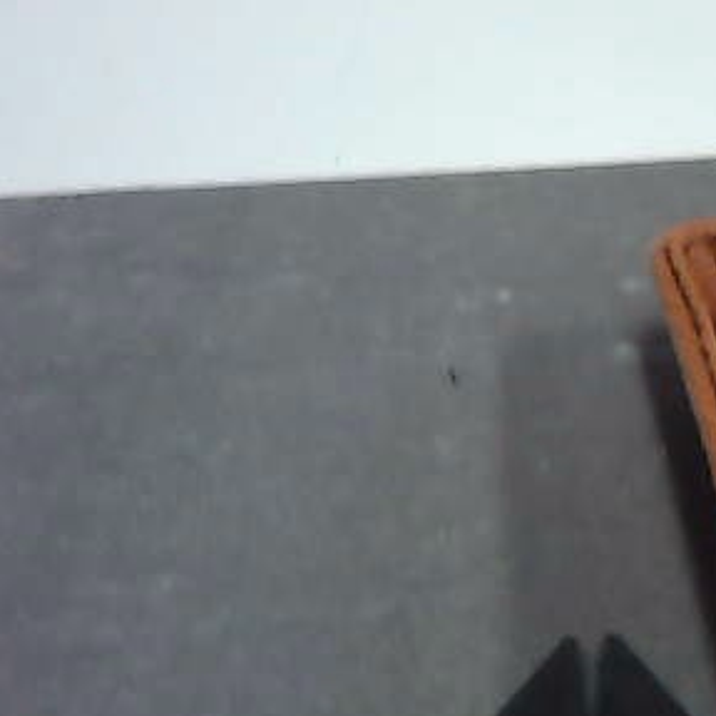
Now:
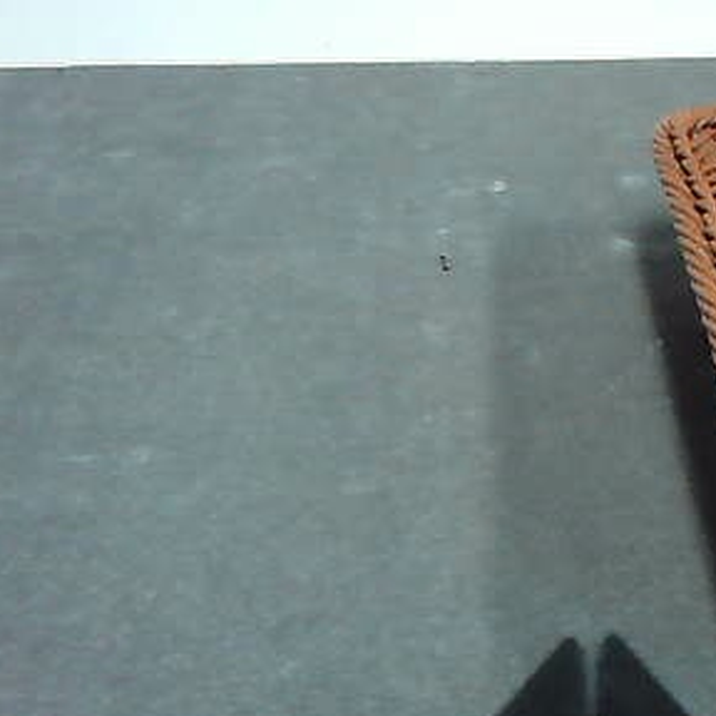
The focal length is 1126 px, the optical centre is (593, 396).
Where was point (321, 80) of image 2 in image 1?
[332, 196]
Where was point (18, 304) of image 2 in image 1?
[45, 434]
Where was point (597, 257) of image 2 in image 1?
[602, 364]
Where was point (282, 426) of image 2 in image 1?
[300, 548]
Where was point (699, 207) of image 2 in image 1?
[696, 323]
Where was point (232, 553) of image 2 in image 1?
[255, 680]
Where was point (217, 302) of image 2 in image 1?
[236, 424]
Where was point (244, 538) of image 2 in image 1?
[267, 664]
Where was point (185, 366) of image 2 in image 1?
[206, 491]
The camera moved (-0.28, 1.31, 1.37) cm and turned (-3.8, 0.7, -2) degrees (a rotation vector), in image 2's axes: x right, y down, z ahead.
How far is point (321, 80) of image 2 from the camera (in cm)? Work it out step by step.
In image 1: (332, 196)
Lens distortion: small
With the camera's turn undone = (332, 196) rotated by (3.8, -0.7, 2) degrees = (322, 108)
Parallax in y = 108 - 80 = 28 px
Pixels from centre = 108 - 396 = -288 px
Depth = (focal length × move down - pixels from centre × move ahead) / parallax = (1126 × 1.31 - (-288) × 1.37) / 28 = (1475.06 - (-394.56)) / 28 = 1869.62 / 28 = 66.8 cm
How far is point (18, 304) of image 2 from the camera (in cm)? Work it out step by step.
In image 1: (45, 434)
Lens distortion: small
With the camera's turn undone = (45, 434) rotated by (3.8, -0.7, 2) degrees = (28, 340)
Parallax in y = 340 - 304 = 36 px
Pixels from centre = 340 - 396 = -56 px
Depth = (focal length × move down - pixels from centre × move ahead) / parallax = (1126 × 1.31 - (-56) × 1.37) / 36 = (1475.06 - (-76.72)) / 36 = 1551.78 / 36 = 43.1 cm
